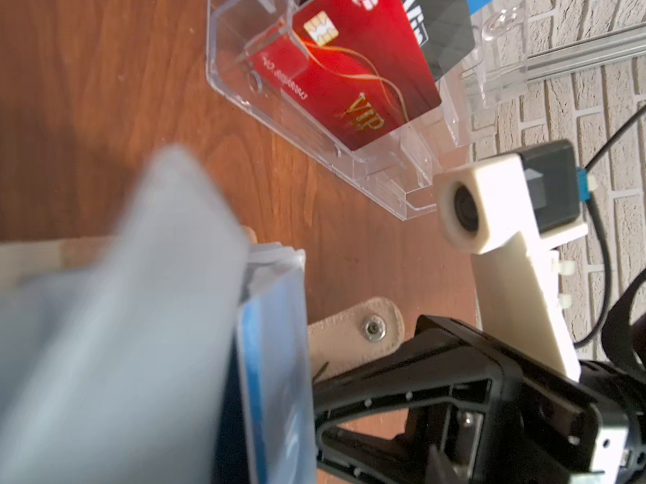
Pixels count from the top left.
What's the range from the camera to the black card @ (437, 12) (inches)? roughly 6.0 inches
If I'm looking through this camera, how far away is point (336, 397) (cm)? roughly 12.5 centimetres
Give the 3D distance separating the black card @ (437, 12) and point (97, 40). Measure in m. roughly 0.126 metres
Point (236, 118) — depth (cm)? roughly 12.9 centimetres
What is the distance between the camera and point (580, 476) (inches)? roughly 4.0 inches
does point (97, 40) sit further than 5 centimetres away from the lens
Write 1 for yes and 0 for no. 1
